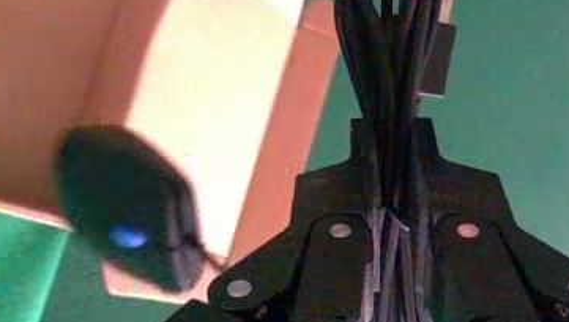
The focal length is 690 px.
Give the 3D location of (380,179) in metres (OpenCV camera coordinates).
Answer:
(0.020, 0.004, 0.143)

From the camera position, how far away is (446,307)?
10.7 centimetres

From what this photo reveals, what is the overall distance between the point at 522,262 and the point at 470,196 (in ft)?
0.068

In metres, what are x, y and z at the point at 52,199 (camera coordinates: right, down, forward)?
(-0.153, 0.025, 0.475)

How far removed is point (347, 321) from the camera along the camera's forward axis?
93mm

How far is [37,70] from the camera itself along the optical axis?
465mm

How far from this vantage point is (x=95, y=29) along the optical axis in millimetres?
486

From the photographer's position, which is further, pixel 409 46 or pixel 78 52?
pixel 78 52

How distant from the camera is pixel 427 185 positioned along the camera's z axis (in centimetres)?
12.6

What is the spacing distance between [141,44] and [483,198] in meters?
0.382

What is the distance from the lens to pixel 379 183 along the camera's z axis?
13.5 cm

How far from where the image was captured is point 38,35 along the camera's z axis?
1.521 feet

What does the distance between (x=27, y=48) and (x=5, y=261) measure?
139 millimetres

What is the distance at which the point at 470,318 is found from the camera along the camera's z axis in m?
0.091

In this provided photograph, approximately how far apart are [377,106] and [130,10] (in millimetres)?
378
